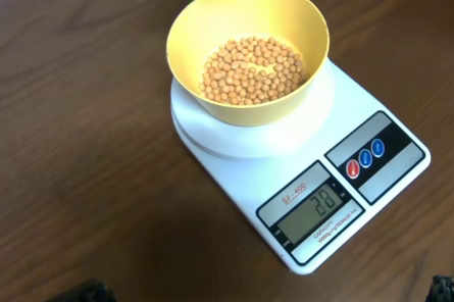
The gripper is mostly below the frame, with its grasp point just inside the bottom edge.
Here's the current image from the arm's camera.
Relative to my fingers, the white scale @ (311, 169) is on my right.
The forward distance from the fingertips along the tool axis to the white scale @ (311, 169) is 17 centimeters.
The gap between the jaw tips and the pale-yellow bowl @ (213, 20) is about 25 centimeters.
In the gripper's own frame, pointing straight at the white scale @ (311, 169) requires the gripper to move down.
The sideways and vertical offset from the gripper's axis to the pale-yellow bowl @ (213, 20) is 5 centimeters to the left and 7 centimeters up.
